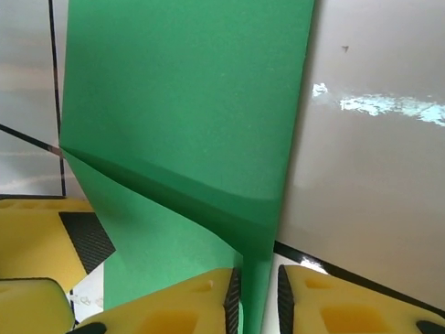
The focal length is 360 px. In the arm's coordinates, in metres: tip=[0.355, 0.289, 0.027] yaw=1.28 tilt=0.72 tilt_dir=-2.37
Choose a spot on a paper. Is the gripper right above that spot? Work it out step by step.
Paper: pixel (188, 66)
Spot straight below the gripper: (290, 264)
Gap right in the picture ≈ -0.035 m
Gap up in the picture ≈ 0.058 m
Picture right, in the arm's axes = (cos(yaw), sin(yaw)) = (cos(1.28), sin(1.28)) = (0.287, 0.958)
Picture up, in the arm's axes = (-sin(yaw), cos(yaw)) = (-0.958, 0.287)
Move = gap right · picture right + gap up · picture up = -0.035 · (0.287, 0.958) + 0.058 · (-0.958, 0.287) = (-0.066, -0.017) m
Goal = tip + move = (0.355, 0.289) + (-0.066, -0.017) = (0.289, 0.272) m
Distance to move = √((-0.066)² + (-0.017)²) = 0.068 m
Lined up (within 0.02 m)? 0.068 ≥ 0.02, so no
